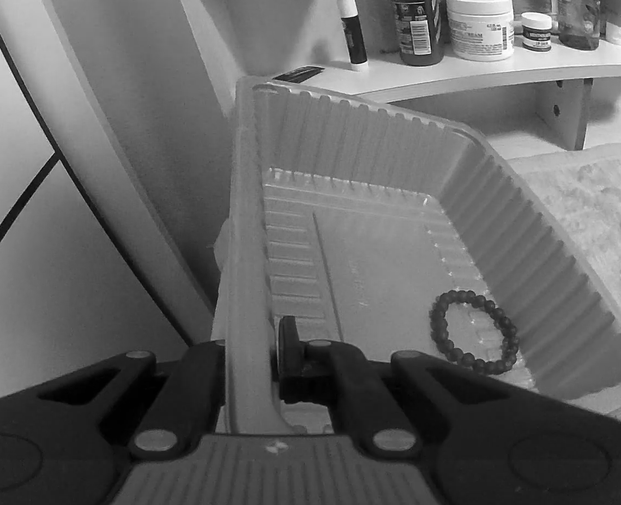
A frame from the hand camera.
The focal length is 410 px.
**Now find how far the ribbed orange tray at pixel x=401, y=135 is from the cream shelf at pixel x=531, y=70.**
13.5 centimetres.

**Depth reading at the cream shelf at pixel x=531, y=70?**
28.3 centimetres.

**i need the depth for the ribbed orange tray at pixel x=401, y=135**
30.1 centimetres.

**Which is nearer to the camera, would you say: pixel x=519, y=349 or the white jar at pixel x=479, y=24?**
Pixel x=519, y=349.

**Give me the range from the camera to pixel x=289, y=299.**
21.1 centimetres.

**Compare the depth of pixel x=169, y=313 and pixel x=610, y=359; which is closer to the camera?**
Pixel x=610, y=359.

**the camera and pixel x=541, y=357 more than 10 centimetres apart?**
Yes.

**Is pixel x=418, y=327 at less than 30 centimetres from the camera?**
Yes.

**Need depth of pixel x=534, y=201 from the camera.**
23.2 centimetres.

